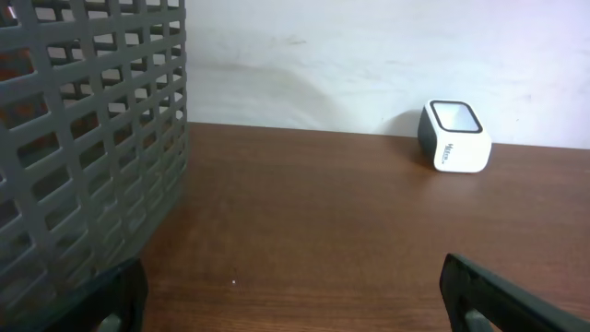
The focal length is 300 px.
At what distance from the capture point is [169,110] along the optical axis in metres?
0.315

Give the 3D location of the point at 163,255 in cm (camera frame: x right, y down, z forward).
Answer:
(-14.2, 9.6, 32.0)

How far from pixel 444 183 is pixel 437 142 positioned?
66mm

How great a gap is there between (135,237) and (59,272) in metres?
0.099

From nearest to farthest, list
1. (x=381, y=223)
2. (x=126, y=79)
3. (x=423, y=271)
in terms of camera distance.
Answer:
(x=126, y=79) < (x=423, y=271) < (x=381, y=223)

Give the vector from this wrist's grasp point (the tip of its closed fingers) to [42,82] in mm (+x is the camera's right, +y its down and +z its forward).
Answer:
(-135, -79, 64)

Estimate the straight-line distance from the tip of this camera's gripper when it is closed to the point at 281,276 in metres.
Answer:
0.223

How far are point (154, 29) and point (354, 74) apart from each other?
0.393 metres

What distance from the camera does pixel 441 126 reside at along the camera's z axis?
0.494 meters

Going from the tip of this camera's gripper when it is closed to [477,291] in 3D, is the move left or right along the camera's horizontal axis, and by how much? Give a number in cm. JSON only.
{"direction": "right", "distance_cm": 4.7}

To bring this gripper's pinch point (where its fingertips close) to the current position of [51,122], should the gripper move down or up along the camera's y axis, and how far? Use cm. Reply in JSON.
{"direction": "up", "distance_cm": 5.9}

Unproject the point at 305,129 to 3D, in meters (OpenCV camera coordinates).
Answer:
(0.020, -0.078, 0.632)

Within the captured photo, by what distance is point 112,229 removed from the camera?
0.815 ft

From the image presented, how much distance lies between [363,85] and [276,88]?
172 mm

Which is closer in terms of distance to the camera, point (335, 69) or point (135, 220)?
point (135, 220)

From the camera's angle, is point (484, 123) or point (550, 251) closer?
point (550, 251)

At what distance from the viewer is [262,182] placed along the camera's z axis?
45.2 centimetres

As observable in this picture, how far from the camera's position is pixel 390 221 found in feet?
1.266

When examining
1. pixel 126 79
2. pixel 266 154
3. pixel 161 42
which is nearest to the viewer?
pixel 126 79

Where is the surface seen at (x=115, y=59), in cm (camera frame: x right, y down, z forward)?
(-13.1, -7.8, 21.5)

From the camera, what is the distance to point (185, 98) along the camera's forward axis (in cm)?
35.7

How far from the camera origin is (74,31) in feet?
0.570

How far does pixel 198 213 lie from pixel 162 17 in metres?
0.227

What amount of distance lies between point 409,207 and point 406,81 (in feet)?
0.910

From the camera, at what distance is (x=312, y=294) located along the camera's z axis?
0.286m

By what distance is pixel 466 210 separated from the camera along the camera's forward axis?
413mm

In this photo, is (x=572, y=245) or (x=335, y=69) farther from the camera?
(x=335, y=69)
